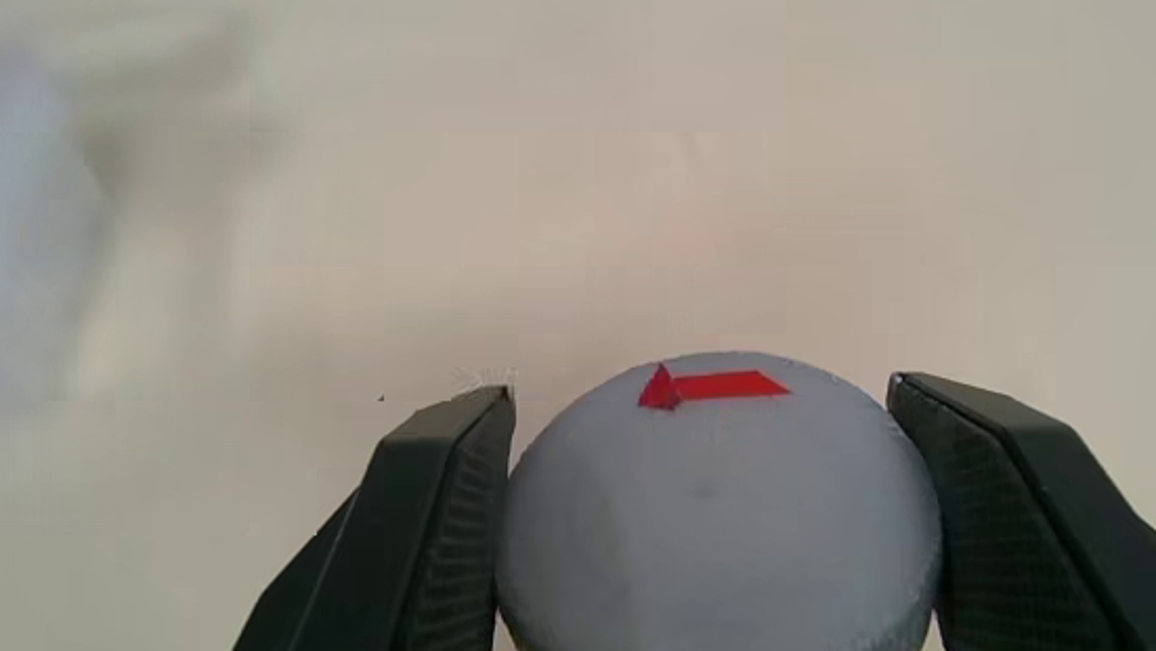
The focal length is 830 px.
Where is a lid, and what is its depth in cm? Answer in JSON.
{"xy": [716, 549], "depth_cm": 7.7}
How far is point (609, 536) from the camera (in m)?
0.080
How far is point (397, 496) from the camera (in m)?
0.069
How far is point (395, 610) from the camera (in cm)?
6.0
